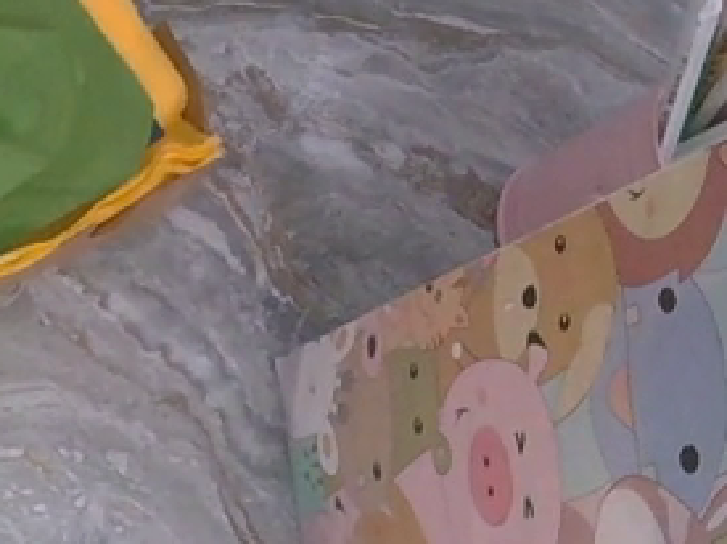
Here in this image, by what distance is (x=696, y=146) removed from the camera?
0.471 m

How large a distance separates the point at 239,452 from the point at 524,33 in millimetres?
288

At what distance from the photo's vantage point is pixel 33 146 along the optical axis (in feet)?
1.145

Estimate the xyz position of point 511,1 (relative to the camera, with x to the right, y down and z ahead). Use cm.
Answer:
(8.2, -15.1, 57.5)

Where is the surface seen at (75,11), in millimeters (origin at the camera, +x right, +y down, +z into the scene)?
(-110, -99, 386)

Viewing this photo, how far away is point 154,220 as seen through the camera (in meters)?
0.439

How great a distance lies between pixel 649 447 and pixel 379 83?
1.017ft

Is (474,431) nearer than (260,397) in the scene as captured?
Yes

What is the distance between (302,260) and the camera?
46.9 centimetres

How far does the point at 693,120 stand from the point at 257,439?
241 millimetres

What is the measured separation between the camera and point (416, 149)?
0.516 m

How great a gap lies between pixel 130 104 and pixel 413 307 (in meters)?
0.133

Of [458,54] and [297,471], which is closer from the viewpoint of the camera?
[297,471]

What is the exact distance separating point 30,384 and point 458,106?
260 mm

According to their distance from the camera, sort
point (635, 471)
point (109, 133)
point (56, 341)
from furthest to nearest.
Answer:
point (56, 341)
point (109, 133)
point (635, 471)

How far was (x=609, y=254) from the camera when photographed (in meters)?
0.264

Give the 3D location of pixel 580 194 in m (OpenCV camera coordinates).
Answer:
(0.097, -0.036, 0.472)

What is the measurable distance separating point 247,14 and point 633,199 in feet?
0.928

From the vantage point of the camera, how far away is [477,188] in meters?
0.527

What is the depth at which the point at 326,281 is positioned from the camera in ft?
1.548

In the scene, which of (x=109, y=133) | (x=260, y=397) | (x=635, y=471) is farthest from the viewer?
(x=260, y=397)

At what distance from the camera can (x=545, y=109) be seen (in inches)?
22.18

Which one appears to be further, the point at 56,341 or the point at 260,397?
the point at 260,397
